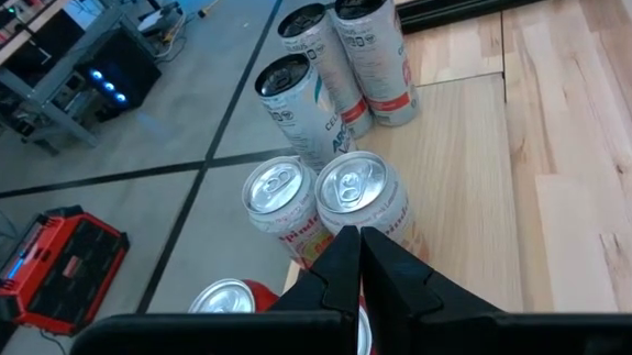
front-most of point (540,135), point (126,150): point (540,135)
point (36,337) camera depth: 1.9 metres
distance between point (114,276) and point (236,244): 0.8 metres
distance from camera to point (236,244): 1.7 metres
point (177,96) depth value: 2.9 metres
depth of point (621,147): 0.4 metres
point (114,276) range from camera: 1.9 metres
